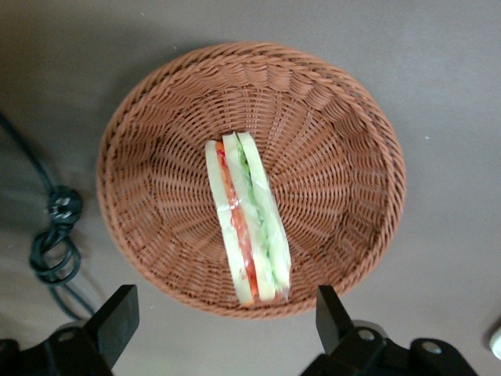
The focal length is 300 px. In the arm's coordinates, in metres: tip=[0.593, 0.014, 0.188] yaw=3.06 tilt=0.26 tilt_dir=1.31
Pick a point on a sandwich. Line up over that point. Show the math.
Sandwich: at (254, 238)
Where the gripper would land: (243, 201)
Offset right in the picture: about 0.011 m
Offset up in the picture: about -0.024 m
Picture right, in the arm's axes = (cos(yaw), sin(yaw)) = (cos(3.06), sin(3.06)) = (-0.997, 0.082)
Picture up, in the arm's axes = (-sin(yaw), cos(yaw)) = (-0.082, -0.997)
Move = offset right * picture right + offset up * picture up = 0.011 * (-0.997, 0.082) + (-0.024) * (-0.082, -0.997) = (-0.009, 0.025) m
Goal = tip + move = (0.593, 0.014) + (-0.009, 0.025) = (0.584, 0.039) m
Length of the move = sqrt((-0.009)^2 + 0.025^2) = 0.027 m
Already lined up (within 0.02 m)? 0.027 >= 0.02, so no
